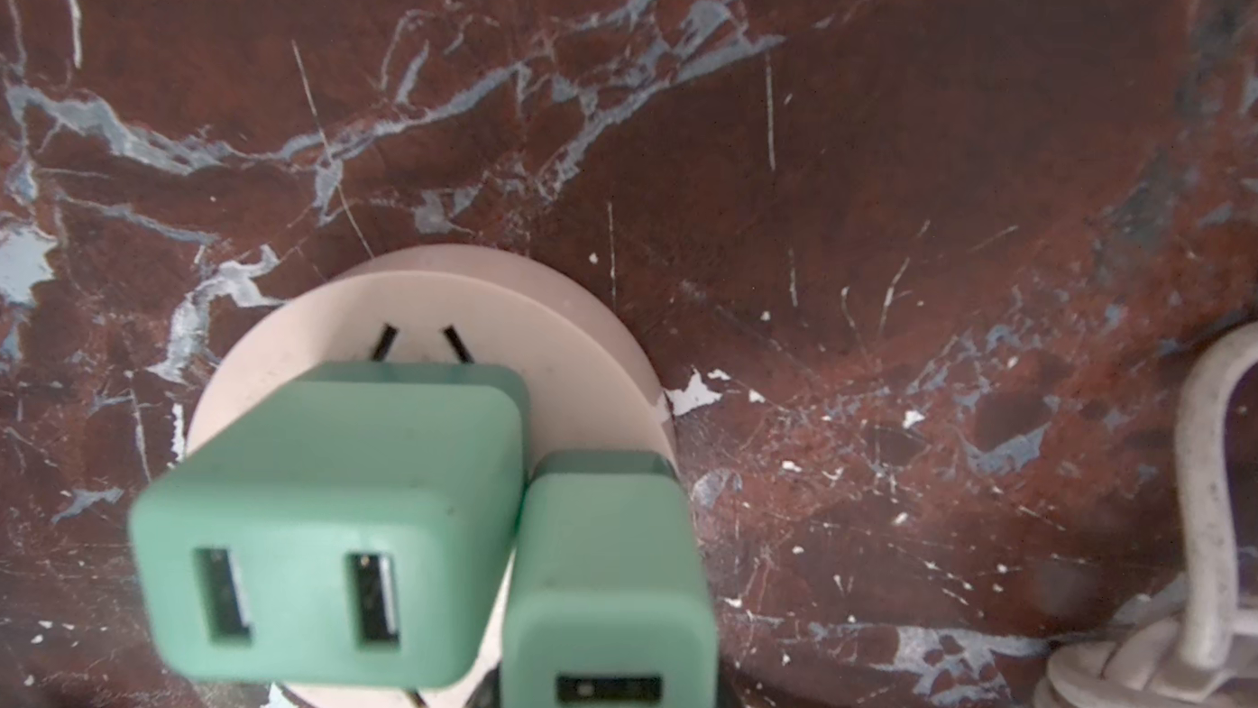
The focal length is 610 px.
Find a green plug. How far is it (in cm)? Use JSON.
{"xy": [610, 618], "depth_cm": 7.0}
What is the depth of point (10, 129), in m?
0.13
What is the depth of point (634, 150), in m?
0.13
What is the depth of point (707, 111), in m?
0.13
